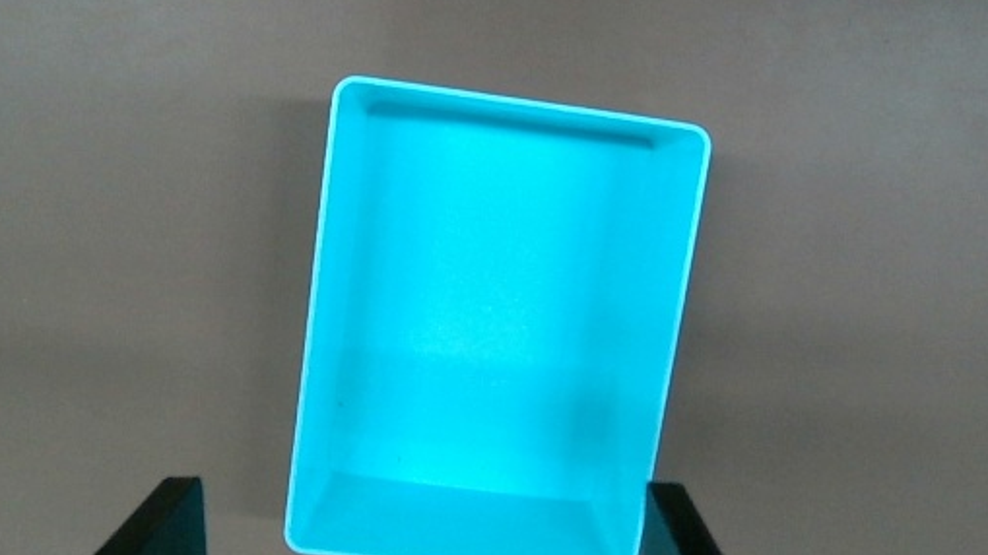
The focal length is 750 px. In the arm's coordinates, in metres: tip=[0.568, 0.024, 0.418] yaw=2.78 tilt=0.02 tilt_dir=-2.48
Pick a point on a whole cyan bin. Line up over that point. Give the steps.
Whole cyan bin: pixel (507, 239)
Spot straight below the gripper: (455, 248)
Gap right in the picture ≈ 0.039 m
Gap up in the picture ≈ 0.006 m
Picture right, in the arm's axes = (cos(yaw), sin(yaw)) = (cos(2.78), sin(2.78)) = (-0.935, 0.354)
Picture up, in the arm's axes = (-sin(yaw), cos(yaw)) = (-0.354, -0.935)
Move = gap right × picture right + gap up × picture up = 0.039 × (-0.935, 0.354) + 0.006 × (-0.354, -0.935) = (-0.039, 0.008) m
Goal = tip + move = (0.568, 0.024) + (-0.039, 0.008) = (0.529, 0.032) m
Distance to move = √((-0.039)² + 0.008²) = 0.040 m
Lined up already (within 0.02 m)? 0.040 ≥ 0.02, so no
